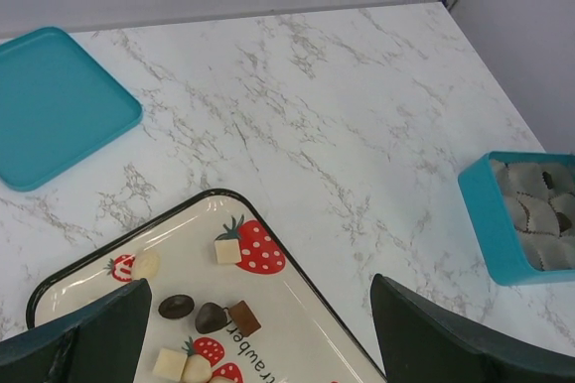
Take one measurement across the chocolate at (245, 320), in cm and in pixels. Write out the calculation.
True size ~ 3.6 cm
Edge pixels: (235, 304), (253, 333)
Apparent size = sqrt((253 - 235)**2 + (333 - 304)**2) = 34 px
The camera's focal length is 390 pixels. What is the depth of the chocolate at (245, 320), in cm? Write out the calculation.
Distance = focal length * true size / apparent size = 390 * 3.6 / 34 = 41.3 cm
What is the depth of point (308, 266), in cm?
47.5
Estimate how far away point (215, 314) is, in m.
0.399
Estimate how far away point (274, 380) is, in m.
0.412
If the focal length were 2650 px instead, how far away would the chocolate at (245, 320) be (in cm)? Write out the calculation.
Distance = focal length * true size / apparent size = 2650 * 3.6 / 34 = 280.6 cm
